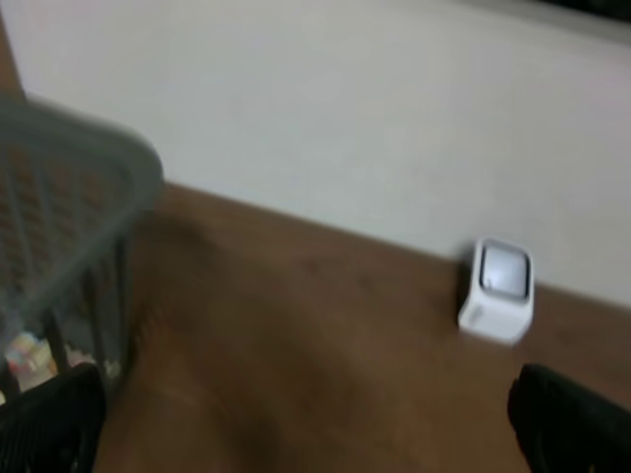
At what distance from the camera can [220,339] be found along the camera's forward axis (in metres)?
0.531

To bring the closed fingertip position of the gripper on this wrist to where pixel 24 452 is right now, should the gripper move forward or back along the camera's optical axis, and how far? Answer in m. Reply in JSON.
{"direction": "back", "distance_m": 0.027}

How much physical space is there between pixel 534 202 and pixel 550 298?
0.183m

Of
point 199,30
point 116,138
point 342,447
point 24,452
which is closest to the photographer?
point 24,452

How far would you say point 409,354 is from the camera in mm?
568

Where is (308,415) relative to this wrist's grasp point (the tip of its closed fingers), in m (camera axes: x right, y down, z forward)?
(-0.005, 0.169, 0.387)

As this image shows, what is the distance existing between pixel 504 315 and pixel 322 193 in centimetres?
31.1

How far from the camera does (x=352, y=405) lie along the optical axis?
0.501 meters

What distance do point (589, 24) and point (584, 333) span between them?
0.432 meters

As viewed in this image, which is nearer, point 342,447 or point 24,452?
point 24,452

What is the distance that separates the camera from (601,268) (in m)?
0.668

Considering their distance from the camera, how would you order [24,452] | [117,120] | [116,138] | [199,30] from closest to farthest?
[24,452]
[116,138]
[199,30]
[117,120]

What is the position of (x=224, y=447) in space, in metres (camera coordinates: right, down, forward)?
(-0.096, 0.220, 0.441)

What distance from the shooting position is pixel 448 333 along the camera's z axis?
0.605 metres

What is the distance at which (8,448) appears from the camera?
64mm

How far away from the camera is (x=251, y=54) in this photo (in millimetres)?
552

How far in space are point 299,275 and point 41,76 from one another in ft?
1.613

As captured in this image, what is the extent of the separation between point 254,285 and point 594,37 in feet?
1.656

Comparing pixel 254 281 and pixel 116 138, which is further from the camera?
pixel 254 281

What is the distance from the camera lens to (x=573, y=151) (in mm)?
552

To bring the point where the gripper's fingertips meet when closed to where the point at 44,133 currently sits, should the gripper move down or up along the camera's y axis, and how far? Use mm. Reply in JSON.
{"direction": "up", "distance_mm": 116}

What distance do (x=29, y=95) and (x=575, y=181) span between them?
816mm

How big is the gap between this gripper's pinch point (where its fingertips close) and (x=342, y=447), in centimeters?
42.0

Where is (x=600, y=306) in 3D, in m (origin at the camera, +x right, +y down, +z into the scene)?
(0.464, 0.115, 0.704)

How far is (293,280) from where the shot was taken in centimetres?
62.0

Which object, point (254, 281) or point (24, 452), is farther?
point (254, 281)

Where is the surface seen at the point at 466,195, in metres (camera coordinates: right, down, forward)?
(0.216, -0.060, 0.620)
